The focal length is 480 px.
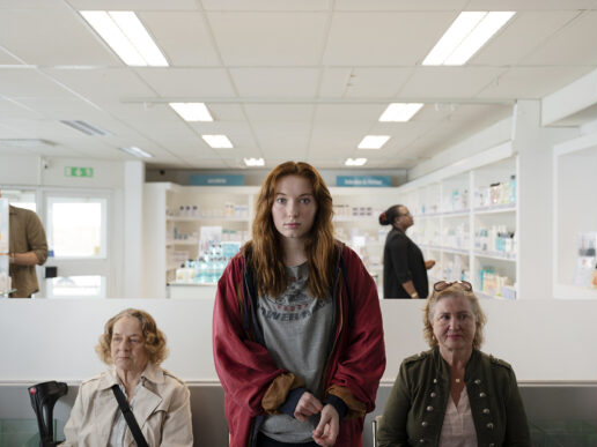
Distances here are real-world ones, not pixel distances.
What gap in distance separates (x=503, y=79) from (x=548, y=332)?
2.24m

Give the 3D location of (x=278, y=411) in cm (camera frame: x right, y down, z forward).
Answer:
(-6, 57, 145)

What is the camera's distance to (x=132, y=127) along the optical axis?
5974mm

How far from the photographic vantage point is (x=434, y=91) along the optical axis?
170 inches

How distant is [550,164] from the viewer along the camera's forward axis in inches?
177

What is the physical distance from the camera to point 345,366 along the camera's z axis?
1504 millimetres

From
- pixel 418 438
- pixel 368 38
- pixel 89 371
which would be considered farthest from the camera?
pixel 368 38

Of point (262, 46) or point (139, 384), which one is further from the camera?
point (262, 46)

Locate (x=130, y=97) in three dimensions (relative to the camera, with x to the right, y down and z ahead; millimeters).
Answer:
(-1597, -1196, 4564)

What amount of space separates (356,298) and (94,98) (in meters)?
3.99

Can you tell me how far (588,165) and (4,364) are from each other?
4543mm

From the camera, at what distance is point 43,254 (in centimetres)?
342

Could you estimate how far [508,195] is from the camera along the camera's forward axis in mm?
4766

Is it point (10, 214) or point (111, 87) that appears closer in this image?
point (10, 214)

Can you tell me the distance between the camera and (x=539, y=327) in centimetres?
259

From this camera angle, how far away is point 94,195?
29.3 feet

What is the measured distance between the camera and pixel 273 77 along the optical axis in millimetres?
3952

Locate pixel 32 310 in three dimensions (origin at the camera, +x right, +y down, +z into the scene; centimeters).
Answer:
(-143, 47, 258)

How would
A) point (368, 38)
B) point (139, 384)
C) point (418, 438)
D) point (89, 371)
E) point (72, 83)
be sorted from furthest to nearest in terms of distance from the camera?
point (72, 83) > point (368, 38) > point (89, 371) > point (139, 384) > point (418, 438)

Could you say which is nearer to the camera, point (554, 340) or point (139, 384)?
point (139, 384)

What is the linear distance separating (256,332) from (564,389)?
1679 millimetres

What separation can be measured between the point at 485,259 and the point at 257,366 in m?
4.88

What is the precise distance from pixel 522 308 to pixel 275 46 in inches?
88.4
